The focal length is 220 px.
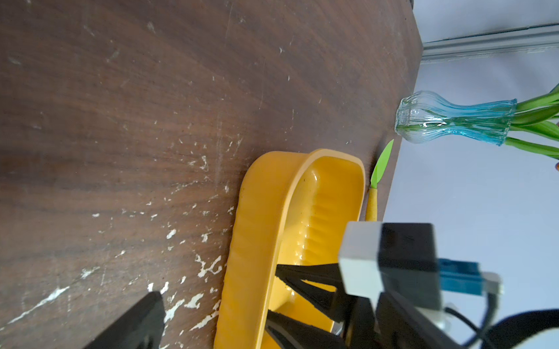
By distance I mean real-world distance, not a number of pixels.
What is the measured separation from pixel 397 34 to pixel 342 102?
24.6 centimetres

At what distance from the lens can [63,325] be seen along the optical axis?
12.3cm

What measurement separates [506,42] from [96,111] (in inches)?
33.54

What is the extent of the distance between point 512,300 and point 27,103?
0.862m

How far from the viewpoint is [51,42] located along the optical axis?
10.0 centimetres

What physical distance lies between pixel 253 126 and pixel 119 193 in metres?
0.118

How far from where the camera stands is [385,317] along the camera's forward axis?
0.092m

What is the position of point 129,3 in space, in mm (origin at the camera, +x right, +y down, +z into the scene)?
(-83, -89, 119)

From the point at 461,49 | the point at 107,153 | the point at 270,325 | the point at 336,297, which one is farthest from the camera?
the point at 461,49

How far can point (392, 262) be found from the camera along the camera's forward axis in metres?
0.106

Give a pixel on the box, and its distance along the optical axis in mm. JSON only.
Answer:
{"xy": [257, 239], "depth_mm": 171}

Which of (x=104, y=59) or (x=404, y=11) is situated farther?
(x=404, y=11)

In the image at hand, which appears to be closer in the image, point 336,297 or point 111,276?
point 111,276

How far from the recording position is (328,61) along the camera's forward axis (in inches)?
11.13

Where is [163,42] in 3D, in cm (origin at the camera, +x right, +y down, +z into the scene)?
(-7.3, -7.7, 13.6)

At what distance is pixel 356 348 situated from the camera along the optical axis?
143 millimetres

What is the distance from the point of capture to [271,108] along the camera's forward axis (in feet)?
0.725

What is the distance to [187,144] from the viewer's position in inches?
6.32
